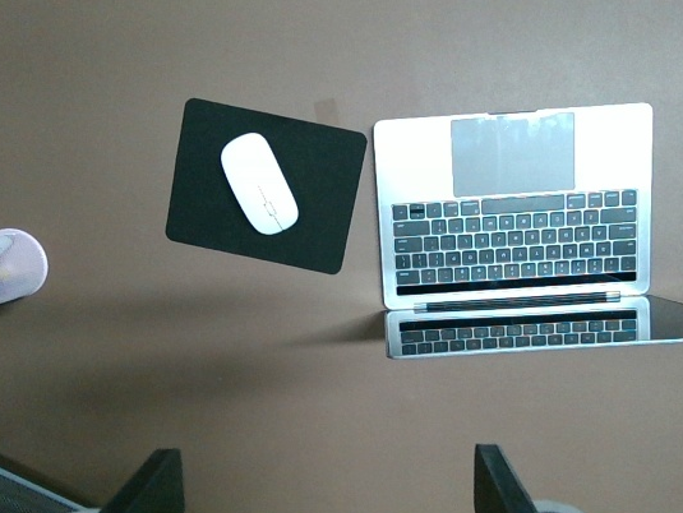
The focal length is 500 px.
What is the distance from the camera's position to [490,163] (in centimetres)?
54.0

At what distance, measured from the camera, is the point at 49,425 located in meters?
0.61

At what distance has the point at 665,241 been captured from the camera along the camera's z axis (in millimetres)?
542

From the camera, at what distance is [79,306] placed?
59.5 cm

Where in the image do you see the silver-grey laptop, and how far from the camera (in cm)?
[511, 202], 54.3 cm

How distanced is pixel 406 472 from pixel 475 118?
0.42 meters

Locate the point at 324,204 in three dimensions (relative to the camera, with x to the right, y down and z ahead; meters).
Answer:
(-0.018, -0.058, 0.562)

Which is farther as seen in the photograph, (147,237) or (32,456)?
(32,456)

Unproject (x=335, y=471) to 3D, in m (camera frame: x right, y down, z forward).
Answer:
(-0.007, 0.264, 0.598)

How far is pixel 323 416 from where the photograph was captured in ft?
1.94

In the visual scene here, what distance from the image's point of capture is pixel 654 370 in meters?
0.56

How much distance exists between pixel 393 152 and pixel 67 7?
39.0 cm

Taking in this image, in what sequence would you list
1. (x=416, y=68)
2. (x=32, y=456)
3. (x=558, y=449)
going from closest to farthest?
(x=416, y=68)
(x=558, y=449)
(x=32, y=456)

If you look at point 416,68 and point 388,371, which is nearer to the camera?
point 416,68

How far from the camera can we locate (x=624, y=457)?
1.878 feet

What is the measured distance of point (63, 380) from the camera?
1.992 ft

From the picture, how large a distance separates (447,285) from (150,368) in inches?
14.44

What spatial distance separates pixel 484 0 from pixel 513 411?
18.28 inches
